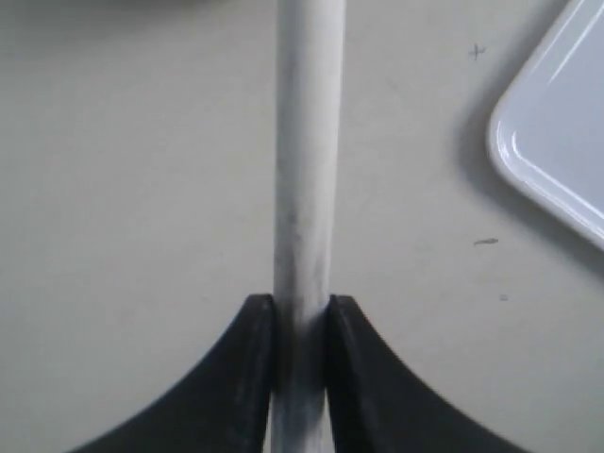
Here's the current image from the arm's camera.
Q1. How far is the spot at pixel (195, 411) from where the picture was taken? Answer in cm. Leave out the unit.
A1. 6.7

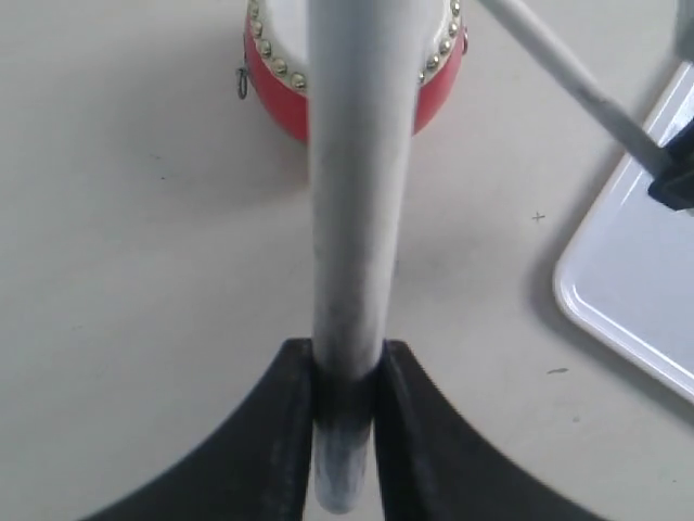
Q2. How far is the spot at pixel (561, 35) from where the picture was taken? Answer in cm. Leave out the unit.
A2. 42.1

